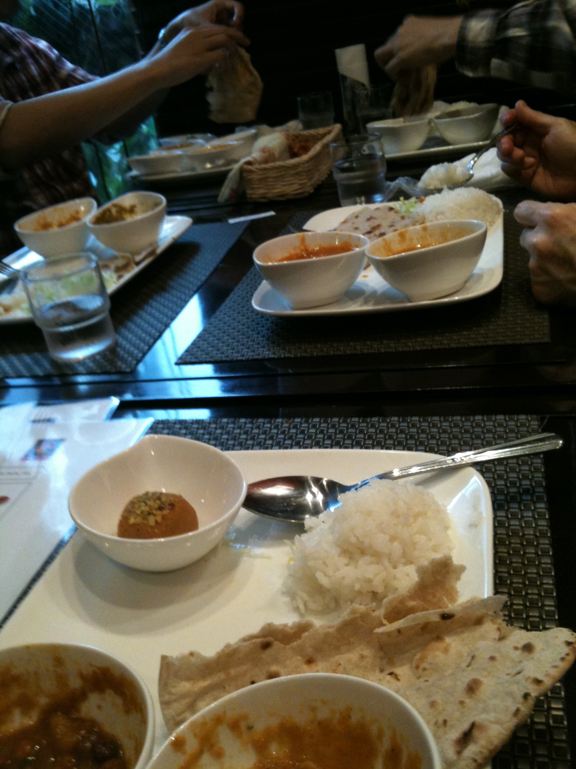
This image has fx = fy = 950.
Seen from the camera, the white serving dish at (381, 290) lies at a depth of 92 centimeters.
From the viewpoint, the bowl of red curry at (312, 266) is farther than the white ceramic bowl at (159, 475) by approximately 17 centimeters.
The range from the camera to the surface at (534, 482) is 67 centimeters.
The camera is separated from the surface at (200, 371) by 87 centimeters.
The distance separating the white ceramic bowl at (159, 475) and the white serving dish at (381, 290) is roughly 32 centimeters.
